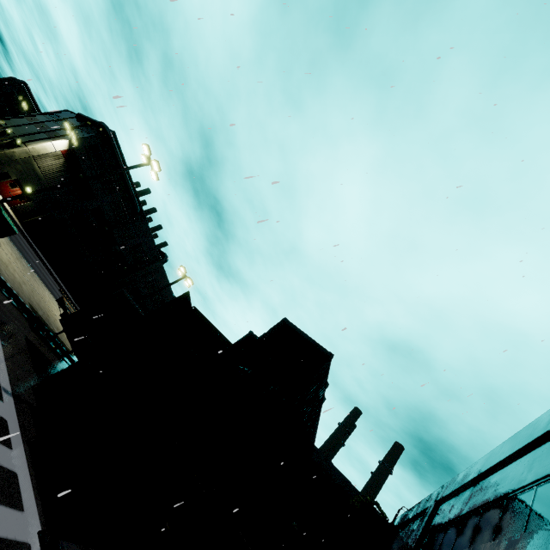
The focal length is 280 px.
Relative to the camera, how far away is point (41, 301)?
17359 mm

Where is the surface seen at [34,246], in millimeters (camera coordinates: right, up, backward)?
(-30871, 3700, -35344)

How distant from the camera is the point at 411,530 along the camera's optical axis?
1512 centimetres

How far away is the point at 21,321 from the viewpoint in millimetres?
11875

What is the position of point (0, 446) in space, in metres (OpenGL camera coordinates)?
(-5.54, -3.46, -5.55)

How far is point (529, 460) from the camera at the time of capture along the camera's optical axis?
809 cm

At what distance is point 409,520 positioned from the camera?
1614cm

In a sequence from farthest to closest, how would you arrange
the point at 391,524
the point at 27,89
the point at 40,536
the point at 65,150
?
the point at 27,89 → the point at 65,150 → the point at 391,524 → the point at 40,536

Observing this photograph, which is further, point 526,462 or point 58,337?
point 58,337

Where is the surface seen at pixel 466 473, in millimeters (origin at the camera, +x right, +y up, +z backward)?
(8116, -8444, -11672)

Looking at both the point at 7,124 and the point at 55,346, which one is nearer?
the point at 55,346

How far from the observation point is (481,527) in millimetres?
8609

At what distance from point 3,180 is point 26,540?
42.2 metres

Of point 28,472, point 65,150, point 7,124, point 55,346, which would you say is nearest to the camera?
point 28,472

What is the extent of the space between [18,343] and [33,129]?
153 feet

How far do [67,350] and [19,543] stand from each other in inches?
542

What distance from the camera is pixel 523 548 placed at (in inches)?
237

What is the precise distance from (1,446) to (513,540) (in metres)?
11.6

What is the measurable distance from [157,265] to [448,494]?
48879 millimetres

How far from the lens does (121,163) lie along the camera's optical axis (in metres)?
38.8

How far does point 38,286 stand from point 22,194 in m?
6.95

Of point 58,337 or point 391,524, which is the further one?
point 391,524

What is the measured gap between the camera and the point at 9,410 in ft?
21.9
